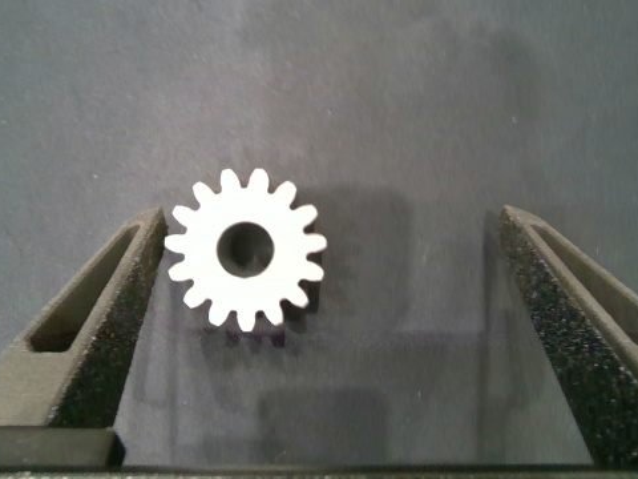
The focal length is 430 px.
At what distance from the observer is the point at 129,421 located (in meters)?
0.14

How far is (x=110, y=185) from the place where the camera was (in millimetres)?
135

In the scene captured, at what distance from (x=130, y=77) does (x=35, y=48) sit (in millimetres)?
33

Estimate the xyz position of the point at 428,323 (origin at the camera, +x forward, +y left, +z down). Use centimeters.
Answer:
(14.1, -3.5, 2.7)

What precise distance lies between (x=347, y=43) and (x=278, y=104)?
0.096ft

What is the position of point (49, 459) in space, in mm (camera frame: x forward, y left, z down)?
(58, 38, 31)

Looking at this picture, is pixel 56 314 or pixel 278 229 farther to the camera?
pixel 278 229

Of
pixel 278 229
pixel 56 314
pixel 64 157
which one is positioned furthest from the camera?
pixel 64 157

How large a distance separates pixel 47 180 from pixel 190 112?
5.2cm

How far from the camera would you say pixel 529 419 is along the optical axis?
143 mm

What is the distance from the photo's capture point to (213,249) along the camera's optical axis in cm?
10.7

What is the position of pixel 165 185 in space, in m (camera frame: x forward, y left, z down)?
(0.136, 0.050, -0.017)

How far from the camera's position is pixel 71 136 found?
0.13 metres

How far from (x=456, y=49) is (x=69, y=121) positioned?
12.6cm

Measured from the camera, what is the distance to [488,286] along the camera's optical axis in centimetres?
14.2

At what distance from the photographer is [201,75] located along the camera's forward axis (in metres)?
0.14

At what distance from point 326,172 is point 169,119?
0.05 meters

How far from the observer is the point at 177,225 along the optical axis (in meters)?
0.14

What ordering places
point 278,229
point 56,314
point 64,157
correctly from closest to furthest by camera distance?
point 56,314, point 278,229, point 64,157

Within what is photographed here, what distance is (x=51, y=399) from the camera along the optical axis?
0.07 metres

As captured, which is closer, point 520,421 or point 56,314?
point 56,314

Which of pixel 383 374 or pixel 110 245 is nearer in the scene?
pixel 110 245

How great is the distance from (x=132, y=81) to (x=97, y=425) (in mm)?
104
